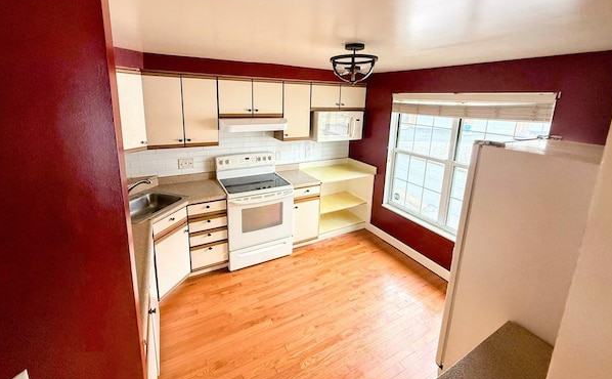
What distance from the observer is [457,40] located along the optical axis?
5.77ft

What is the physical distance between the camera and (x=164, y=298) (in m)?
2.82

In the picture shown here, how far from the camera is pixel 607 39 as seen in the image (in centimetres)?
161

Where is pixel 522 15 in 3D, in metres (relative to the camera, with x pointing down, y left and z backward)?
(-0.72, -0.90, -1.23)

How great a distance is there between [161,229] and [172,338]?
90 cm

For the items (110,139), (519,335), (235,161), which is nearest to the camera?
(110,139)

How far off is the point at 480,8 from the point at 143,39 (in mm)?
2093

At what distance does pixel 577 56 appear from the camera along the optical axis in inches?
80.5

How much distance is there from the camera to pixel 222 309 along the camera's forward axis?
2.74m

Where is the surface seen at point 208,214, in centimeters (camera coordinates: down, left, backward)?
(26, 101, -304)

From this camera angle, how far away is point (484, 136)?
2.86 m

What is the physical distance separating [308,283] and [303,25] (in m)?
2.48

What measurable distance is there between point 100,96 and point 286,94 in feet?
9.77

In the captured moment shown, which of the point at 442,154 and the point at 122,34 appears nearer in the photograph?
the point at 122,34

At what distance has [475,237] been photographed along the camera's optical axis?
1.44 m

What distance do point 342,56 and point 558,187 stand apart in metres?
1.48

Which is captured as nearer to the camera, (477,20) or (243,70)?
(477,20)

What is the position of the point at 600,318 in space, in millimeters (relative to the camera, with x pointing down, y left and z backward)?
(200, -457, -449)

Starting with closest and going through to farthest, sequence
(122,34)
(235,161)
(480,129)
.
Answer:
1. (122,34)
2. (480,129)
3. (235,161)

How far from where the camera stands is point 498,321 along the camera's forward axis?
4.49 ft

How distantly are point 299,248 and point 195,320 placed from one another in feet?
5.14

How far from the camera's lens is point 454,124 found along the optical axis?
10.1ft
